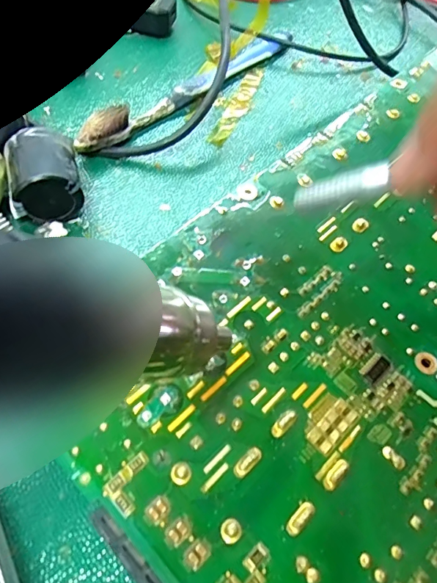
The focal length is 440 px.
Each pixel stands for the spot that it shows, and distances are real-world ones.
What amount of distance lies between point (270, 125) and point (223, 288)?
14.7 centimetres

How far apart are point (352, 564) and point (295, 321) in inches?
2.79

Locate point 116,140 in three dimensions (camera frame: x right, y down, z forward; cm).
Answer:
(-5.3, -7.8, 22.8)

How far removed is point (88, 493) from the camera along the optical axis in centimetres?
11.9

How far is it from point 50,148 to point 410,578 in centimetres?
19.8

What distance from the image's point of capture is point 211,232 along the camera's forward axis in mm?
168

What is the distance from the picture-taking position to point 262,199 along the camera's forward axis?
0.18 metres

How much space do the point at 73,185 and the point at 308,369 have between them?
12.5 centimetres

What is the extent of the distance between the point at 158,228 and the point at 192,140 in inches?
2.60

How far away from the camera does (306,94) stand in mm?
281

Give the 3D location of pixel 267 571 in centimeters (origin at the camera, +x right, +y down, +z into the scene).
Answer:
(1.2, 7.1, 11.2)

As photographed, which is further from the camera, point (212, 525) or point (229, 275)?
point (229, 275)

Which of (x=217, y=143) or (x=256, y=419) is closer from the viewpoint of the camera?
(x=256, y=419)

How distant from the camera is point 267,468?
0.12 metres

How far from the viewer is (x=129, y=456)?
124mm

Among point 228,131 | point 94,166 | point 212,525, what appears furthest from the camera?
point 228,131

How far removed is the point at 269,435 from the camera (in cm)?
13.0

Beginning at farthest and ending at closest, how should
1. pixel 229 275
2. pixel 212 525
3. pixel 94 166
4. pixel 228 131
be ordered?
pixel 228 131, pixel 94 166, pixel 229 275, pixel 212 525

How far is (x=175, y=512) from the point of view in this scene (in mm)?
117

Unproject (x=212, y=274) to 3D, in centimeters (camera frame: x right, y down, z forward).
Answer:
(-0.2, -0.6, 15.7)

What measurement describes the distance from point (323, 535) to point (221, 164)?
0.18 m

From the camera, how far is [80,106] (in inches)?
9.84

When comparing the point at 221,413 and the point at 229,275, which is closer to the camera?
the point at 221,413
